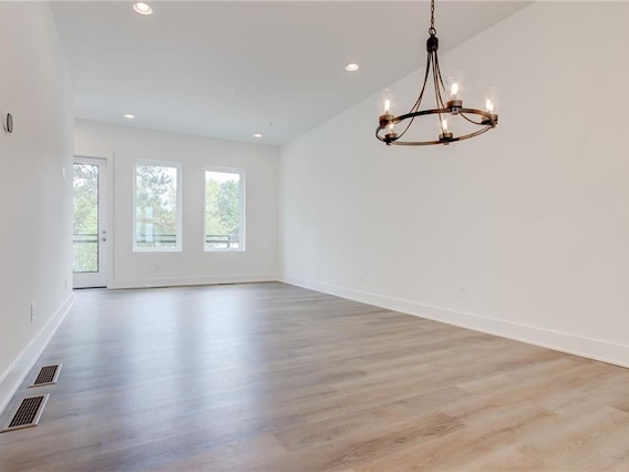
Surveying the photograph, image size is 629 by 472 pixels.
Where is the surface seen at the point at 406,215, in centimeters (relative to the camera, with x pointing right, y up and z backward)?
(119, 27, -475)

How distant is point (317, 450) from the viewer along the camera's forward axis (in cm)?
161

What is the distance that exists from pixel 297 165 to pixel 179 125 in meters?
2.37

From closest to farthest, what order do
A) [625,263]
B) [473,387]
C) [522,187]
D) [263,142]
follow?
[473,387]
[625,263]
[522,187]
[263,142]

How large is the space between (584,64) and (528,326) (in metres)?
2.29

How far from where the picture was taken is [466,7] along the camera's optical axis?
3.36 metres

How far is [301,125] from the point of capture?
262 inches

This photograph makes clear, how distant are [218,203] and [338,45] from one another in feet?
15.2

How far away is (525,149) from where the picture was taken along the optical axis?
347 cm

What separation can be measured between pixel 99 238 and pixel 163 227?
1.14 metres

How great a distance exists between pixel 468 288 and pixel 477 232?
0.61m

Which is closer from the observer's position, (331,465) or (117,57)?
(331,465)

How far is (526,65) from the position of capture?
3.47 m

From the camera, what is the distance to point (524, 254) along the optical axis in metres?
3.48

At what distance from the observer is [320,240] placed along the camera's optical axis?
6592mm

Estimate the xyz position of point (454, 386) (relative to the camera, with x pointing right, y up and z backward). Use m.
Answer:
(0.90, -0.97, -2.37)

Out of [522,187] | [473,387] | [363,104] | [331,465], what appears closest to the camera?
[331,465]

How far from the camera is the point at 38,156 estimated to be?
2859 mm

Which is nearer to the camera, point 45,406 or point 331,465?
point 331,465

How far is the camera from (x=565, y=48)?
126 inches

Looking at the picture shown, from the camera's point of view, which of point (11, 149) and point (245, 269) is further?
point (245, 269)

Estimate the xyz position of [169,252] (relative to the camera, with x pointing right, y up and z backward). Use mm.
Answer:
(-2876, -317, -7079)

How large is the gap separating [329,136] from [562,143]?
376 cm
